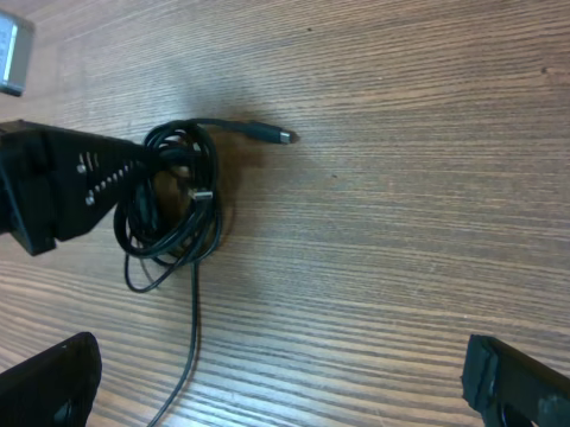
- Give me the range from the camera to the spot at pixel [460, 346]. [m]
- About 0.210 m
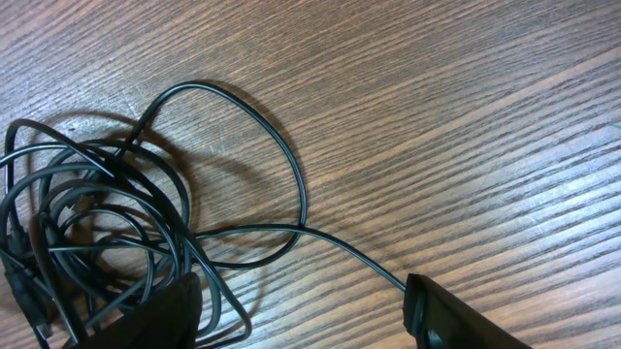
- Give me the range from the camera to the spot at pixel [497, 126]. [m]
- About 0.143 m
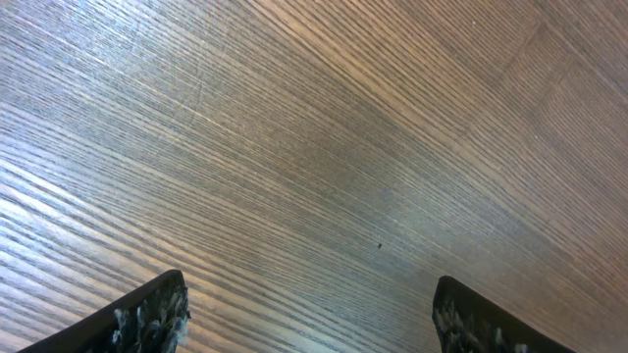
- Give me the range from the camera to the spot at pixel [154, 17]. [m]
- About 0.143 m
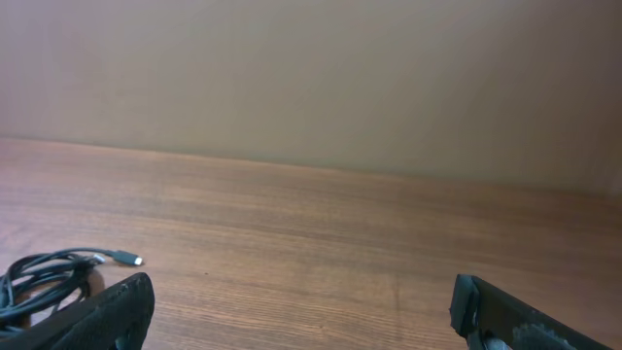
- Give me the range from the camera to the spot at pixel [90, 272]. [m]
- About 0.334 m
